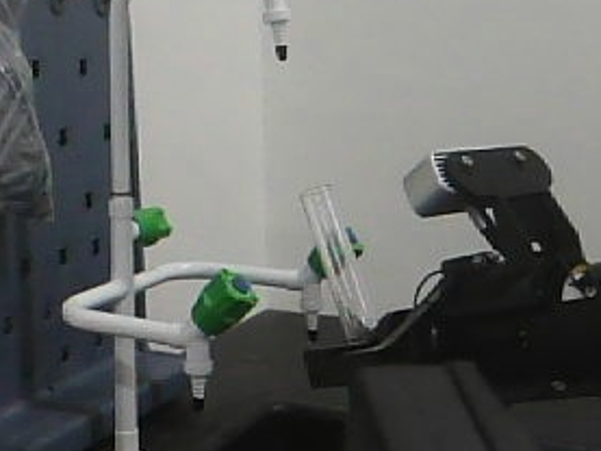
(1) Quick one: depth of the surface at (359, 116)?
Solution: 170.4cm
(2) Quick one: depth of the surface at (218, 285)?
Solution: 89.3cm
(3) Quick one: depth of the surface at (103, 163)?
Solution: 126.4cm
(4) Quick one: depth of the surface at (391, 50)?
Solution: 166.6cm
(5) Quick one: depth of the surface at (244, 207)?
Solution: 171.6cm
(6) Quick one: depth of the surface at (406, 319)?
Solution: 56.5cm
